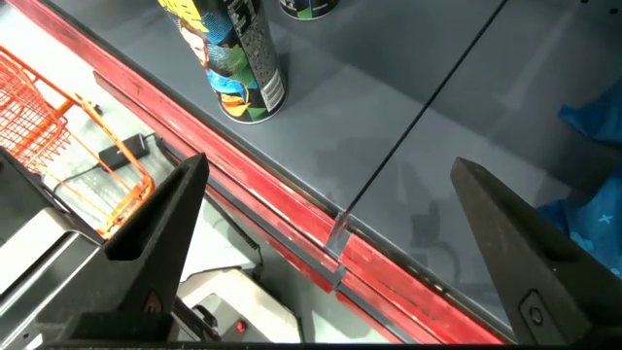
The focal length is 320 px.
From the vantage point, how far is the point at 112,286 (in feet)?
0.221

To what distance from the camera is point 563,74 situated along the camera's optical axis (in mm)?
294

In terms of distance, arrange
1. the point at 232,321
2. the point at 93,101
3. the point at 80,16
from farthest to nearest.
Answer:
the point at 93,101 > the point at 232,321 > the point at 80,16

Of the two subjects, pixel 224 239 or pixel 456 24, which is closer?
pixel 456 24

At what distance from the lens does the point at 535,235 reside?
0.083m

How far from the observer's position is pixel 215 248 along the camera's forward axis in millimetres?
1317

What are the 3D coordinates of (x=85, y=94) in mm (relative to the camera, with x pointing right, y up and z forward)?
(-1161, 405, 1671)

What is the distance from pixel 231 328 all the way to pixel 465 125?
0.975 metres

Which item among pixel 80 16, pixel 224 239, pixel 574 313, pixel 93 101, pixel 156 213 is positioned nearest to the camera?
pixel 574 313

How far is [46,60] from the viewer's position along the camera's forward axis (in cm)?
178.8

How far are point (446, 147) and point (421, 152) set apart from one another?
0.022 m

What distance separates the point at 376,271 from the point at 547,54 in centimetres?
26.1

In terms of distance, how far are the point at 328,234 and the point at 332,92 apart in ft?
0.436

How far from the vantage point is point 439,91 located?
29.8cm

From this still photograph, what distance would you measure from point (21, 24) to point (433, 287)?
2607 millimetres

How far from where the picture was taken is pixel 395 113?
11.54 inches

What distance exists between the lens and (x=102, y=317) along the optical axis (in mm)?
60

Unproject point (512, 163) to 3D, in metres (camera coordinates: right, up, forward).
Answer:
(0.169, 0.007, 0.266)

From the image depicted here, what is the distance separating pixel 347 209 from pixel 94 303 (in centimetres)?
21.2

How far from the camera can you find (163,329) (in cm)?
6.3

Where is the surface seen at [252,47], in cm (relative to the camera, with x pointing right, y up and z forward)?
(-3.8, 8.4, 21.5)

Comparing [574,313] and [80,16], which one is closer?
[574,313]

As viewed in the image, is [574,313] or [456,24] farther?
[456,24]
